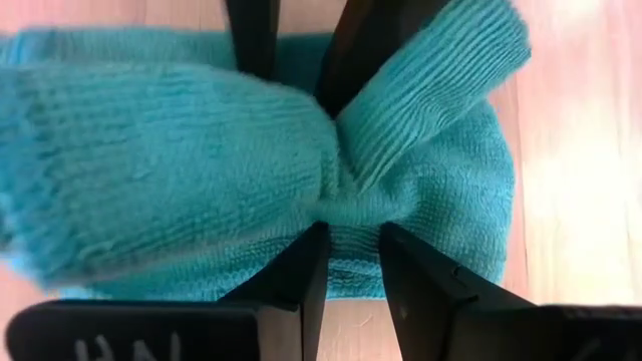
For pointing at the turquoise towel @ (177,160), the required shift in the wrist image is up.
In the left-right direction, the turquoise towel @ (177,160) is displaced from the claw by 0.045 m left.
